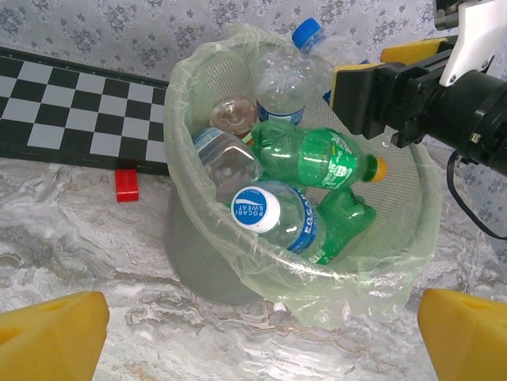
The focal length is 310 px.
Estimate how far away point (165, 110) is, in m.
0.248
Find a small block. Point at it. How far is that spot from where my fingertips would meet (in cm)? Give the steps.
Where the fingertips would meet: pixel (261, 308), depth ≈ 9.3 cm
Small block: pixel (127, 184), depth ≈ 48.2 cm
Forward = object depth − fingertip depth = 48.2 − 9.3 = 38.9 cm
Right of the fingertips ≈ -20.4 cm
Down from the fingertips ≈ -4.5 cm
Distance = √(forward² + right² + down²) = √(38.9² + (-20.4)² + (-4.5)²) = 44.2 cm
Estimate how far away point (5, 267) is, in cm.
39.1
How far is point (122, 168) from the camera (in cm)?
49.5
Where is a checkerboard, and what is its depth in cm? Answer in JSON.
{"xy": [71, 107], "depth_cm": 48.4}
